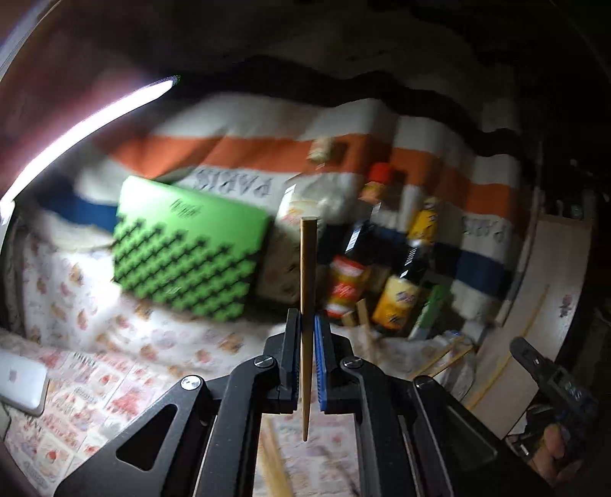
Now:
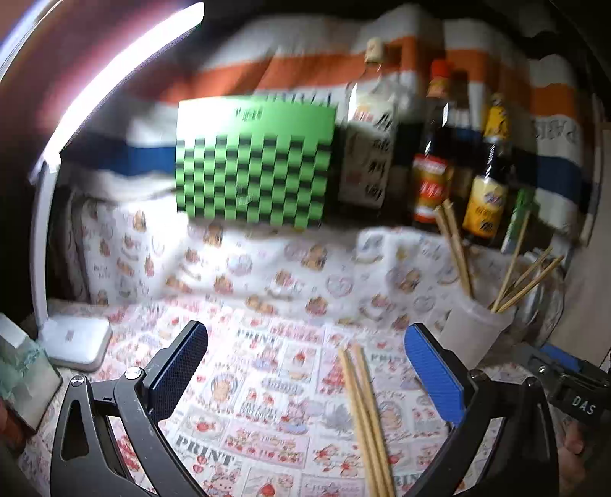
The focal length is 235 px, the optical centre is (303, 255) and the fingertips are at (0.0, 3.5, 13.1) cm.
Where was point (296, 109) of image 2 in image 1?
[231, 215]
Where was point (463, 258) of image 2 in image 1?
[371, 345]
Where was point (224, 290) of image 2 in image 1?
[149, 357]
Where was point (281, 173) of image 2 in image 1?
[207, 273]
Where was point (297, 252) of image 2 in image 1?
[216, 337]
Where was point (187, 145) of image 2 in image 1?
[127, 223]
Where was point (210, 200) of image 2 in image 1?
[142, 282]
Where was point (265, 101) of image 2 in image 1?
[205, 192]
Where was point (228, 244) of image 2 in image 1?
[155, 320]
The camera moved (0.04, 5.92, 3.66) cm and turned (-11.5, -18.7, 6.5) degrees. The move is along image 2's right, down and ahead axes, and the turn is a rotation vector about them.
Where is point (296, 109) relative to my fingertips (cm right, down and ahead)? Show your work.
Match in image 1: (231, 215)
Lens distortion: too large to triangulate
Estimated depth ~ 19.6 cm
Right of the camera ~ -0.7 cm
Down from the camera ~ -14.2 cm
From the fingertips = (right, down, depth) - fingertips = (-0.7, -14.2, 19.6) - (0.0, 3.5, 13.1) = (-0.7, -17.7, 6.5) cm
Between the fingers? no
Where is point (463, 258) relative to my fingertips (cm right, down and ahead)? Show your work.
Match in image 1: (371, 345)
Lens distortion: too large to triangulate
Estimated depth ~ 23.1 cm
Right of the camera ~ 18.9 cm
Down from the camera ~ 0.3 cm
From the fingertips = (right, down, depth) - fingertips = (18.9, 0.3, 23.1) - (0.0, 3.5, 13.1) = (18.9, -3.2, 10.0) cm
Between the fingers? no
